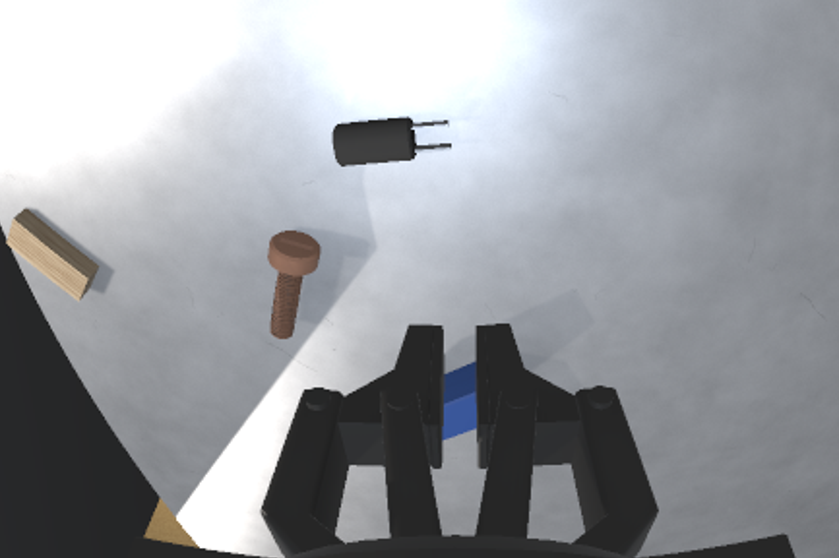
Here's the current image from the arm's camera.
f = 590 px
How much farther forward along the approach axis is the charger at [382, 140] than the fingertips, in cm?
~18 centimeters

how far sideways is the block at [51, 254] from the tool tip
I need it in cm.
Left 28 centimeters

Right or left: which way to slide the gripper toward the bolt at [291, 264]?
Left

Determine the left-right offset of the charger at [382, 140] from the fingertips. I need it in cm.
Left 4 centimeters

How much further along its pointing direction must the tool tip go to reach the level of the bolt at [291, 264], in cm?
~17 centimeters

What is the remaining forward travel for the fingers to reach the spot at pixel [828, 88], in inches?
~8 inches

